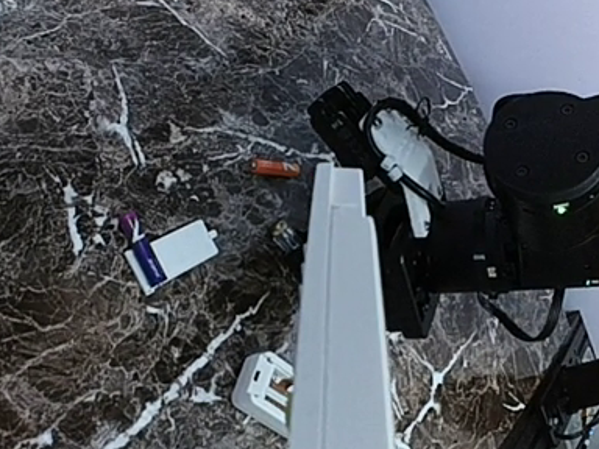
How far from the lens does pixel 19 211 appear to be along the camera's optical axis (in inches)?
9.74

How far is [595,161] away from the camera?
0.20 m

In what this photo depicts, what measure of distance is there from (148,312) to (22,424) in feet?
0.31

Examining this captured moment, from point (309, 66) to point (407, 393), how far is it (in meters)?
0.30

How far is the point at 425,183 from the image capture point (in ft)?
1.00

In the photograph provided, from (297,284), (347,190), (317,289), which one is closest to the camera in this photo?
(317,289)

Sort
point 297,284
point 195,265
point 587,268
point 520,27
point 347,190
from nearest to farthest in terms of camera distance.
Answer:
point 347,190 → point 587,268 → point 195,265 → point 297,284 → point 520,27

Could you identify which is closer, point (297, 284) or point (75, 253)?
point (75, 253)

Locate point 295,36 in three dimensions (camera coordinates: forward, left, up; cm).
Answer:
(48.3, 0.5, 17.6)

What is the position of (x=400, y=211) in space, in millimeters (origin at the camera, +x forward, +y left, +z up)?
(317, -60, 8)

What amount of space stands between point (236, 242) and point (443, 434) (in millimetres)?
251

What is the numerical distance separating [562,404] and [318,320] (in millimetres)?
641

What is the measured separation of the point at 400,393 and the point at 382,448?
360 mm

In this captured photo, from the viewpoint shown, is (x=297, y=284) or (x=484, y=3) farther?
(x=484, y=3)

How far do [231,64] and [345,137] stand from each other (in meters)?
0.16

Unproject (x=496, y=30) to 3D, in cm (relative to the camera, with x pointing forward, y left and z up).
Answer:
(81.7, -32.9, 32.7)

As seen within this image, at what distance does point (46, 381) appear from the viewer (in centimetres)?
22.8

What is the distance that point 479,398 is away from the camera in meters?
0.49

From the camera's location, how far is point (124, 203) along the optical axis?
11.62 inches

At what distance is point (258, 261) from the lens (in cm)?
35.4

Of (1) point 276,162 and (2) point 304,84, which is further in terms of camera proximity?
(2) point 304,84

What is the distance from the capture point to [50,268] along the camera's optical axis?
0.25 metres

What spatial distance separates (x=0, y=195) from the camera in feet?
0.80
